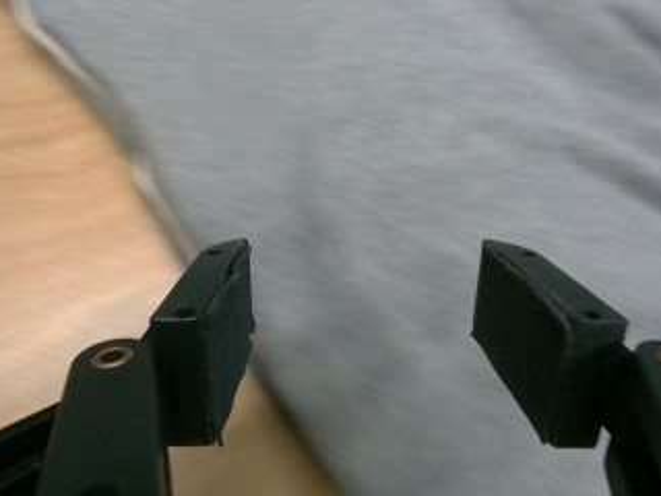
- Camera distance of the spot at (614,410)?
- approx. 6.8 centimeters
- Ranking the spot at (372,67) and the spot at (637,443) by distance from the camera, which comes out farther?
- the spot at (372,67)
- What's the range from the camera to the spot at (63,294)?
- approx. 12.9 centimeters
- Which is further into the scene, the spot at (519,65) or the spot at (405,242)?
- the spot at (519,65)
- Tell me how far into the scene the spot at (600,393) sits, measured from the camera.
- approx. 7.1 centimeters
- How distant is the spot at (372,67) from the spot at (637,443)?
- approx. 16.7 centimeters
